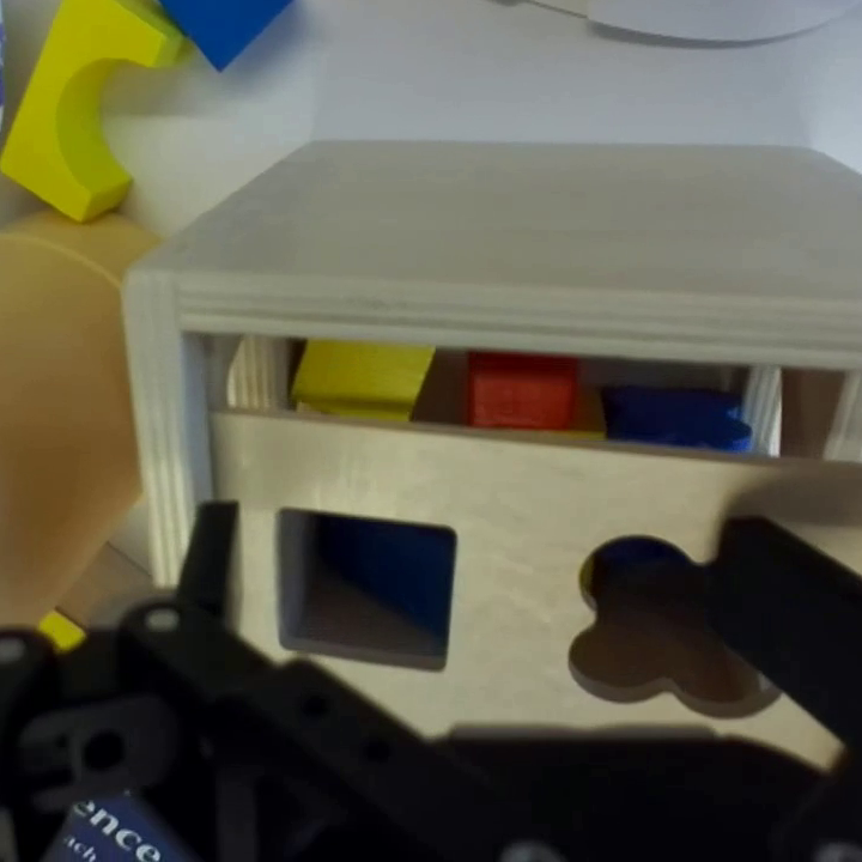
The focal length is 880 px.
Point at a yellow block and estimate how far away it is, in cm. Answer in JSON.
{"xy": [357, 378], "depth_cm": 20.9}
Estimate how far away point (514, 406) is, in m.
0.199
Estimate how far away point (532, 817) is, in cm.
7.5
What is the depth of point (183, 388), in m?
0.155
